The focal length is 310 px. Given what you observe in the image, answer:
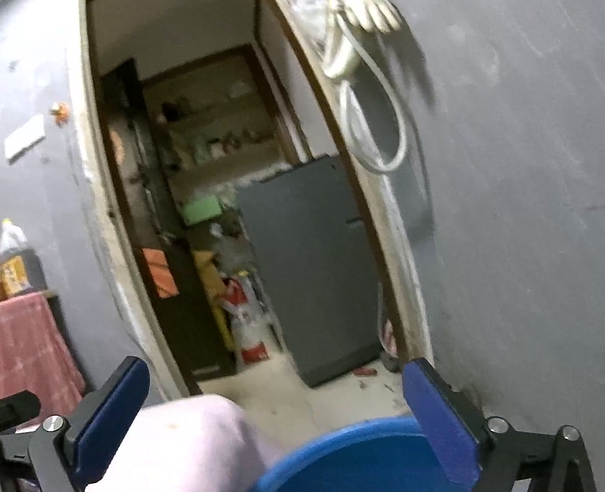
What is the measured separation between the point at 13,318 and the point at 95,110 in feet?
2.128

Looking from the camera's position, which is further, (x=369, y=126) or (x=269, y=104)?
(x=269, y=104)

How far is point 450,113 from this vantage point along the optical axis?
555 mm

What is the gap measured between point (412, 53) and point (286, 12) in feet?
1.563

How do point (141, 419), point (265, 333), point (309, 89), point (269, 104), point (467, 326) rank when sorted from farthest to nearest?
point (269, 104) → point (265, 333) → point (309, 89) → point (467, 326) → point (141, 419)

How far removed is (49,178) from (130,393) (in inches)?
35.50

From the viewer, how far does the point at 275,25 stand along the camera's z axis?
1.396 metres

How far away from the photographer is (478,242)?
2.031ft

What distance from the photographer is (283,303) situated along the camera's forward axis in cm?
112.0

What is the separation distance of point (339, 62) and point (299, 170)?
531 mm

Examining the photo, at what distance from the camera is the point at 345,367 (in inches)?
46.59

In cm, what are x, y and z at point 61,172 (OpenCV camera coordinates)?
(-67.2, -22.9, 64.5)

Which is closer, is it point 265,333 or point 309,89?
point 309,89

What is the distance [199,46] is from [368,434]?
2354mm

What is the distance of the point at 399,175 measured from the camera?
0.789m

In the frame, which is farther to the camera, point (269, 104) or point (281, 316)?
point (269, 104)

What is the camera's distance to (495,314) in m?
0.609

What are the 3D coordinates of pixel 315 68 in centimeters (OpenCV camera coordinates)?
(5.1, -52.7, 79.5)

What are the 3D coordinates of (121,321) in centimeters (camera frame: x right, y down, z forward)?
(-47.8, 19.4, 68.6)

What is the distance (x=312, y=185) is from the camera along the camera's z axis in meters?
1.147

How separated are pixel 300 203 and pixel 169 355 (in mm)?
702

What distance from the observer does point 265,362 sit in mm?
1575

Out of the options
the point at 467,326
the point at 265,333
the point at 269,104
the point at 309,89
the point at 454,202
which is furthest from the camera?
the point at 269,104
